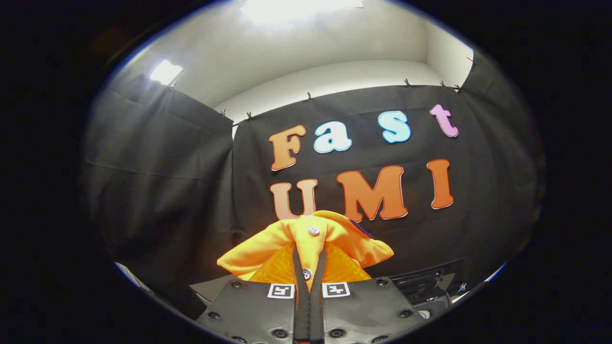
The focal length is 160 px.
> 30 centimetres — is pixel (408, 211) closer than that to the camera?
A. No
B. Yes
A
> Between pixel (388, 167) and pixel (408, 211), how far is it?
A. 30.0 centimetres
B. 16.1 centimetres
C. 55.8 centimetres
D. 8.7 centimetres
A
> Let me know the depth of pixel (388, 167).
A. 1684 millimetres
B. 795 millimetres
B
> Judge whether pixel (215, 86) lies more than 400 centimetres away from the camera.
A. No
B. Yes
A
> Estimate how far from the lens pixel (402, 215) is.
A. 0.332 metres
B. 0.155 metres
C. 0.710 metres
C
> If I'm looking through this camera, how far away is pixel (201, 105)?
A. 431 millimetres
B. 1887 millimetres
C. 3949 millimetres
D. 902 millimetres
D
